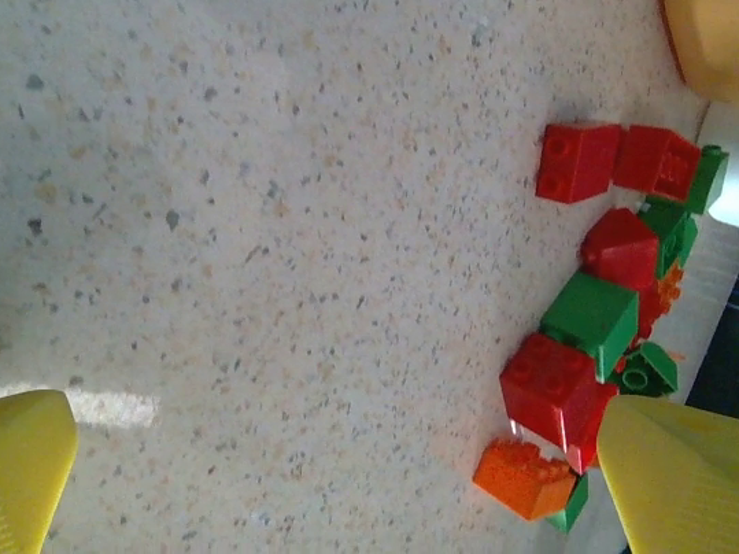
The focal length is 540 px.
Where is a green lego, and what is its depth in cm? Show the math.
Location: (591, 317)
Edge pixels: (557, 296), (629, 344)
Size in the image = √((629 − 557)² + (344 − 296)²) = 87 px
True size ≈ 4.3 cm
Distance = focal length × true size ÷ size in the image = 540 × 4.3 ÷ 87 = 26.7 cm
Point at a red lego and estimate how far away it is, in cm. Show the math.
Location: (579, 152)
Edge pixels: (571, 201), (584, 123)
Size in the image = √((584 − 571)² + (201 − 123)²) = 79 px
True size ≈ 3.2 cm
Distance = focal length × true size ÷ size in the image = 540 × 3.2 ÷ 79 = 21.9 cm
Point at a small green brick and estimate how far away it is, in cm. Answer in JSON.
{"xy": [649, 375], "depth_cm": 31.4}
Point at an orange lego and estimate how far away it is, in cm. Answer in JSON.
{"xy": [529, 484], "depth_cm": 24.9}
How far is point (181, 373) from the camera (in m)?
0.13
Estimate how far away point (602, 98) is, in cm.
24.9
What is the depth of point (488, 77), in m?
0.18
